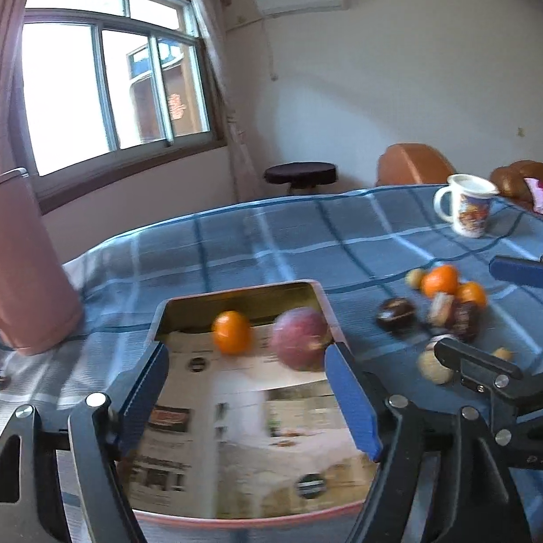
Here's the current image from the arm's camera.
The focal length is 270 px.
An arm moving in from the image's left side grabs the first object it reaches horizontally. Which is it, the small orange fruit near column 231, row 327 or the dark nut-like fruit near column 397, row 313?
the small orange fruit
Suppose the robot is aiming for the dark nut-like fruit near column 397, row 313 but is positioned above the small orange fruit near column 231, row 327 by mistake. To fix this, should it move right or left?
right
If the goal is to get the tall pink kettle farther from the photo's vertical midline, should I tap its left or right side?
right
